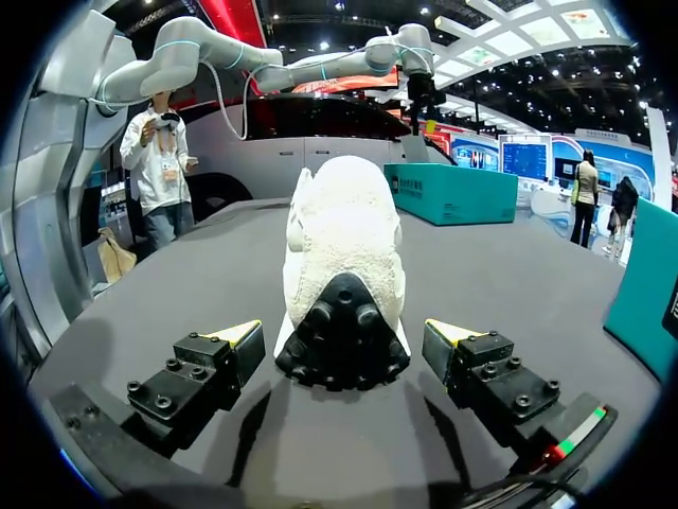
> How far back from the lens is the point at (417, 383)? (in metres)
0.117 metres
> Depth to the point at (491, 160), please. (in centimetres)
564.2 centimetres
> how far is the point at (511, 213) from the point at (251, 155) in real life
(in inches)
104.1 inches
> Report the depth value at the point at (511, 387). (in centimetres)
3.9 centimetres
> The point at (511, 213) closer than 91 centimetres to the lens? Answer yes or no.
yes
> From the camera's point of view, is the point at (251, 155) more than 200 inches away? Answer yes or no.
no
